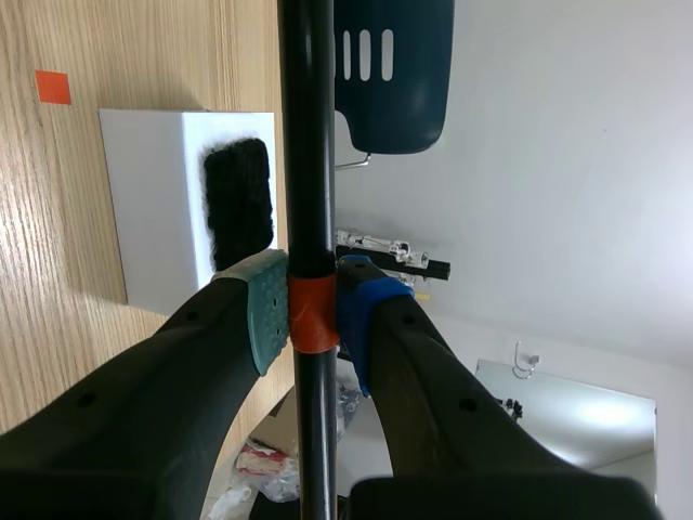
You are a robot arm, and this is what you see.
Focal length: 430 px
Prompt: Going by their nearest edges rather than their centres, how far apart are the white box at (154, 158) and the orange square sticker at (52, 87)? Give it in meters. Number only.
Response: 0.02

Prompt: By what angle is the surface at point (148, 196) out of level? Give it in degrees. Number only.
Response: 89

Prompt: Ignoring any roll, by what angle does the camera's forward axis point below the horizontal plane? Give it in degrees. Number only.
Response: 21

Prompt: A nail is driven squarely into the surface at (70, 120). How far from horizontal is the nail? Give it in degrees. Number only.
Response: 90

